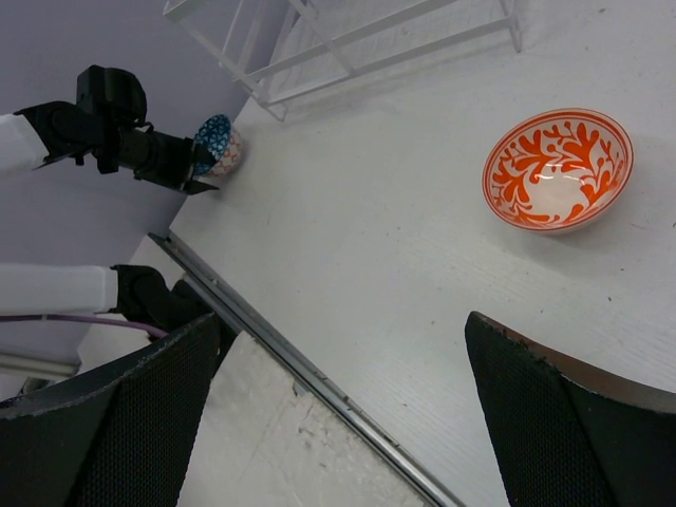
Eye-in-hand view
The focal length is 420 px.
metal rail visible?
Yep
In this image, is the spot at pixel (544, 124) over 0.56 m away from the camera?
Nope
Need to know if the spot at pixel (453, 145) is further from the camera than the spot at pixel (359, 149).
Nope
